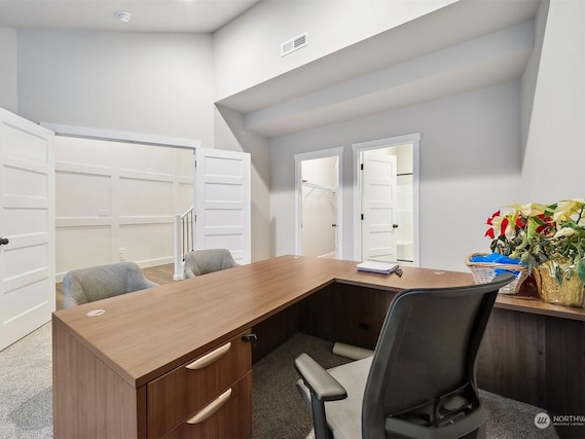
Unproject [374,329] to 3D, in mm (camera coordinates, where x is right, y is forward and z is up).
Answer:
(634, 2200, -853)

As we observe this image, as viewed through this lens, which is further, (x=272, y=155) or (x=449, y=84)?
(x=272, y=155)

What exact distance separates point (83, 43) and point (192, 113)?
1356mm

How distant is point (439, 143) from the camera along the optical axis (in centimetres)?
353

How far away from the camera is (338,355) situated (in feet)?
7.15

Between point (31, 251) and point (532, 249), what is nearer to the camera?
point (532, 249)

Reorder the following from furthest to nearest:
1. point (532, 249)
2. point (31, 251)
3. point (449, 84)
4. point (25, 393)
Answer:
point (449, 84) > point (31, 251) > point (25, 393) > point (532, 249)

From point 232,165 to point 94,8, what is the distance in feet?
7.25

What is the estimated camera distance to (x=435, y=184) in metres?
3.56

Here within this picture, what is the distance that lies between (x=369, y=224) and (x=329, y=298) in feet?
6.83

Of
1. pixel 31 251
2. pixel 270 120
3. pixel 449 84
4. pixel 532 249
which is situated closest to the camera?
pixel 532 249

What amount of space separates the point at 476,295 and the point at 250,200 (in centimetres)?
375

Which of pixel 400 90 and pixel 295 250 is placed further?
pixel 295 250

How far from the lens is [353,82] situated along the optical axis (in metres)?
3.40

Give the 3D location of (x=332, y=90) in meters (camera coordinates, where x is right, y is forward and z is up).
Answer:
(0.50, 3.57, 1.63)

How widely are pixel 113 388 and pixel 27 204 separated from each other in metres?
2.72

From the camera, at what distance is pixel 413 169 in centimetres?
373

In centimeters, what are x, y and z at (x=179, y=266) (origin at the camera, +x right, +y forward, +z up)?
(-182, 441, -76)

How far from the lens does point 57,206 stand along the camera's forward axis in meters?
4.51

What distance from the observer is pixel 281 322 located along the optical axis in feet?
7.92

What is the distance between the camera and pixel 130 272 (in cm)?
195

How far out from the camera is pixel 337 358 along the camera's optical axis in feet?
7.15

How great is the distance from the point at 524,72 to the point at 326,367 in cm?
334
